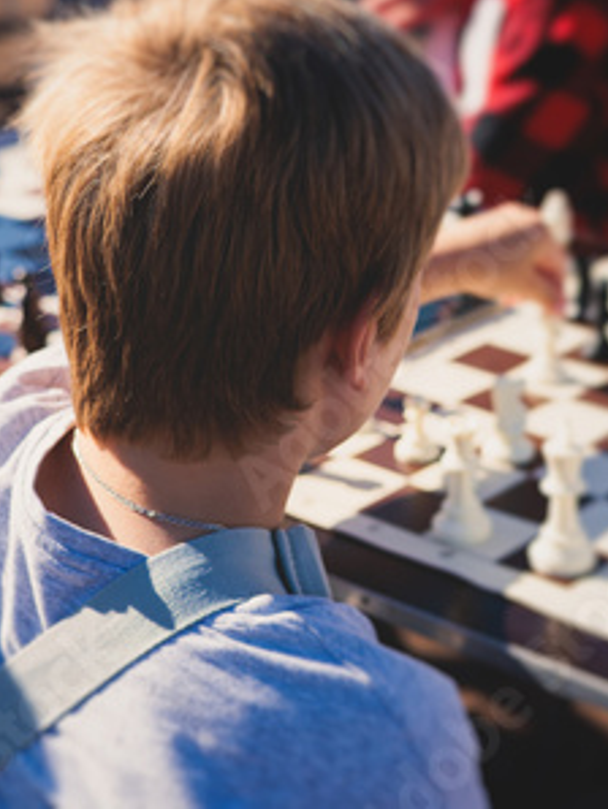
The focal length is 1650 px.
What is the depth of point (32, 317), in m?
1.665
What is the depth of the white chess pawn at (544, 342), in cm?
190.1
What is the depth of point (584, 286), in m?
2.094
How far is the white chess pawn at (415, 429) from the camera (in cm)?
149.5
